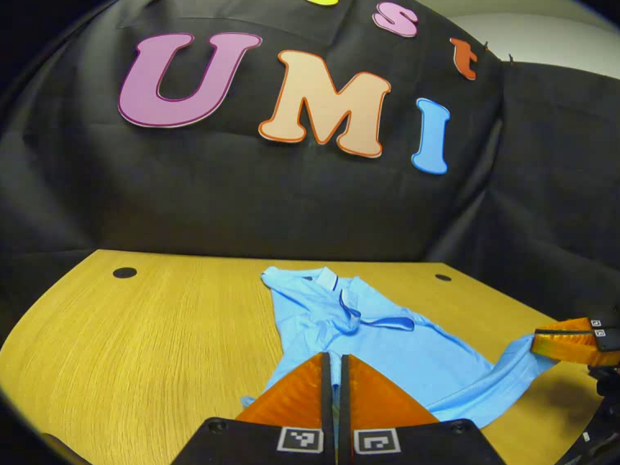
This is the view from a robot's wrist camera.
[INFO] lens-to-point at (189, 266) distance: 0.531 metres
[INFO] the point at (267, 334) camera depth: 0.337 metres
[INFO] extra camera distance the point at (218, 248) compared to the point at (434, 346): 0.291 metres
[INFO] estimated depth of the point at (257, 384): 0.236 metres
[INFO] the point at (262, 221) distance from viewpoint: 0.630 metres
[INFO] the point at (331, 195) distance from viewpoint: 0.671 metres
